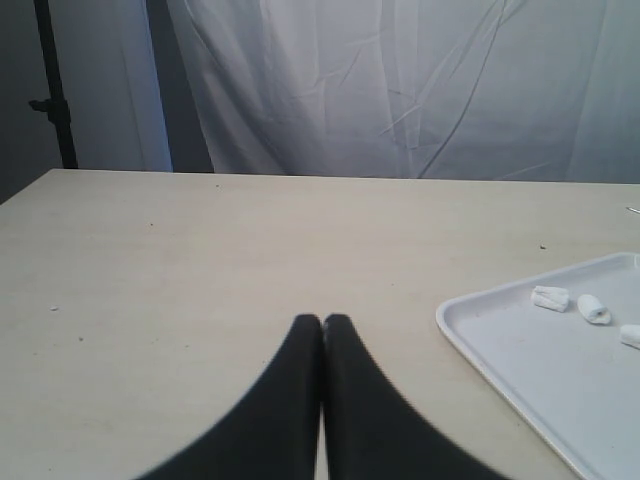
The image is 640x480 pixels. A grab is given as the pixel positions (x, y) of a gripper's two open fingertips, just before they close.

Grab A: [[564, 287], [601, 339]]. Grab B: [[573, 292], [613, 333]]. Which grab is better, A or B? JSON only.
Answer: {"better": "B", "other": "blocked"}

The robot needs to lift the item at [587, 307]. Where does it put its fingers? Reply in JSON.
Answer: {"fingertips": [[582, 290], [602, 337]]}

